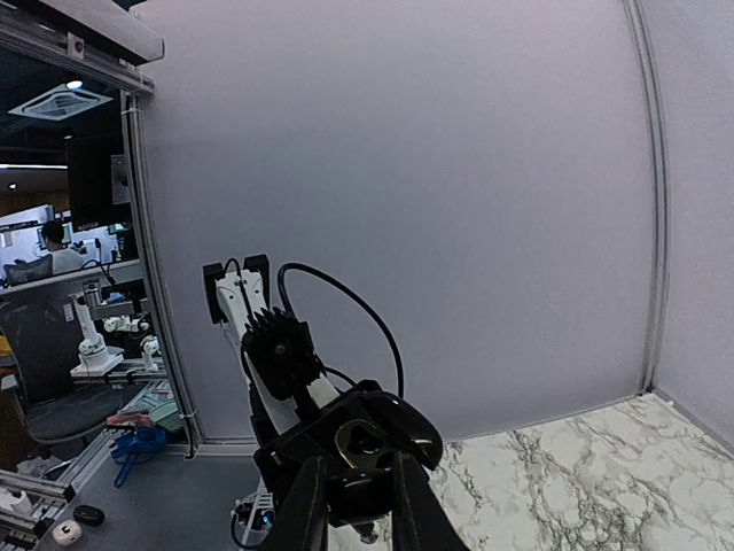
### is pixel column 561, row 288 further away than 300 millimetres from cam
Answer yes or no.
yes

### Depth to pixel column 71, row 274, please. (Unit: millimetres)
716

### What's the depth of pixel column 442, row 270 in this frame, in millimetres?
690

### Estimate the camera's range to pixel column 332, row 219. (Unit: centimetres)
67.2

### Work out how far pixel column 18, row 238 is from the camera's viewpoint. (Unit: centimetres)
275.6

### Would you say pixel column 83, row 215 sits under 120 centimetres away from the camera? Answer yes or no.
yes

